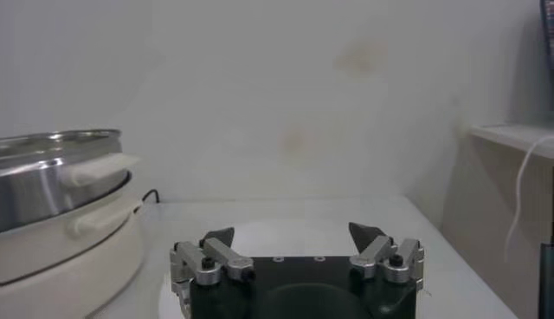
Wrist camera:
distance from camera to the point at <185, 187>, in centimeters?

72.4 cm from the camera.

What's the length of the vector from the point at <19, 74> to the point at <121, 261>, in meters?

Straight line: 0.593 m.

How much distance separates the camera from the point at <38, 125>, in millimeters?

706 mm.

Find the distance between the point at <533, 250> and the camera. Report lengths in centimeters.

Somewhere near 67.3 cm.

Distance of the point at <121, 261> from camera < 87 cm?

yep

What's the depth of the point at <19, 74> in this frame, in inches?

Roughly 26.5 in.

